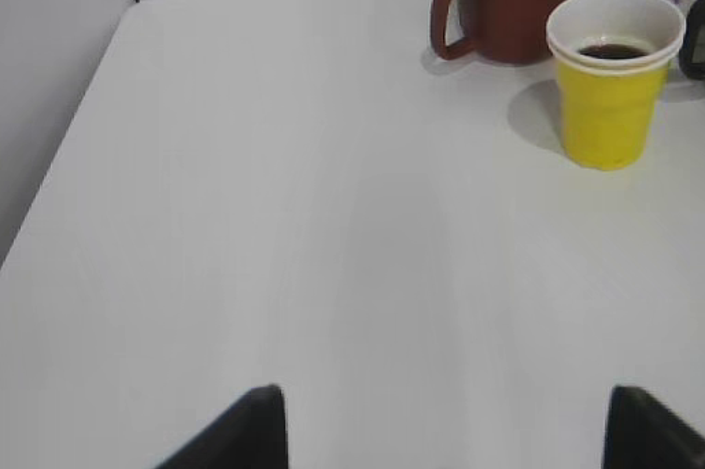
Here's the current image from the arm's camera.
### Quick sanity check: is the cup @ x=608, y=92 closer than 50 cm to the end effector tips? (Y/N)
Y

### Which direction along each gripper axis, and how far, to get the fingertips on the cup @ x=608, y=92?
right 9.2 cm, up 2.4 cm, forward 26.5 cm

